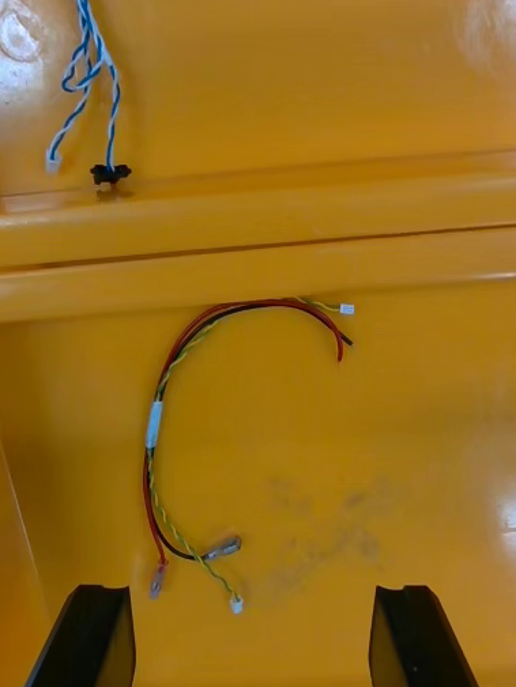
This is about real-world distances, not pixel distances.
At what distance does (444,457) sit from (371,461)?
34 millimetres

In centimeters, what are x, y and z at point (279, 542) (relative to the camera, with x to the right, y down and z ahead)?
(1.1, 9.7, 26.1)

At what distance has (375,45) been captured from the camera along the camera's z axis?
19.3 cm

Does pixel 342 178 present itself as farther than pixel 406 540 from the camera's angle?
No

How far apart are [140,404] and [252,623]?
0.134m

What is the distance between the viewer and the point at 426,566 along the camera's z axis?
26.5 cm

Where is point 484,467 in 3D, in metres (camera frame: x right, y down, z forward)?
(0.104, 0.057, 0.247)

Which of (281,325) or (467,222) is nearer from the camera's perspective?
(467,222)

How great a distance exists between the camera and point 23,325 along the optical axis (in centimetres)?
22.7

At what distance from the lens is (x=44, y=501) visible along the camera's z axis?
0.255 m

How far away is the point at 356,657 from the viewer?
11.20 inches

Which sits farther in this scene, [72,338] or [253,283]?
[72,338]

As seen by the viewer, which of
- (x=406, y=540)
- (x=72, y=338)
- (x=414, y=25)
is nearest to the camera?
(x=414, y=25)

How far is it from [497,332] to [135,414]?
0.161 m

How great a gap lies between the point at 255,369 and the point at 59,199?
103 mm

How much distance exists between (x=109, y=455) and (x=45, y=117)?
145 millimetres

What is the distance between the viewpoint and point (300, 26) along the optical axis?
19.1cm

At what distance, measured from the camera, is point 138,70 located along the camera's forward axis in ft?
0.642

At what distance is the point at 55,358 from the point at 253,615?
165 mm

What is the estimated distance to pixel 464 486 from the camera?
9.87 inches

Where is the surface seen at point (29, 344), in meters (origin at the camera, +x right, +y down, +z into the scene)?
(-0.098, 0.001, 0.230)

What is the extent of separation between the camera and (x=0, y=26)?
192 mm

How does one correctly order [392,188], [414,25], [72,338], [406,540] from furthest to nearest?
[406,540], [72,338], [414,25], [392,188]
